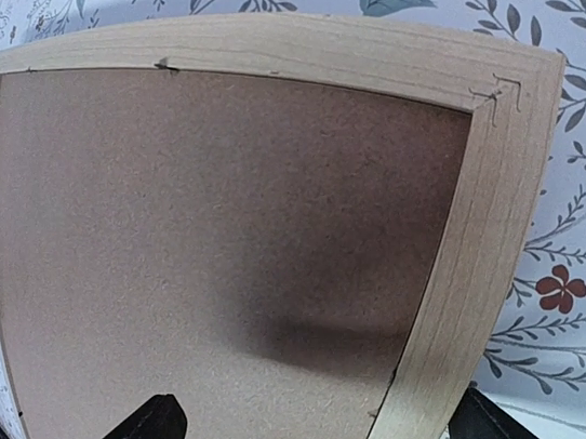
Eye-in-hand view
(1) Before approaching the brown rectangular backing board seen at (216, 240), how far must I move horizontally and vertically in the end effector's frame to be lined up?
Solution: left: 3.2 cm; up: 3.2 cm
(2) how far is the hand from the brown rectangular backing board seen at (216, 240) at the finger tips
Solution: 6.3 cm
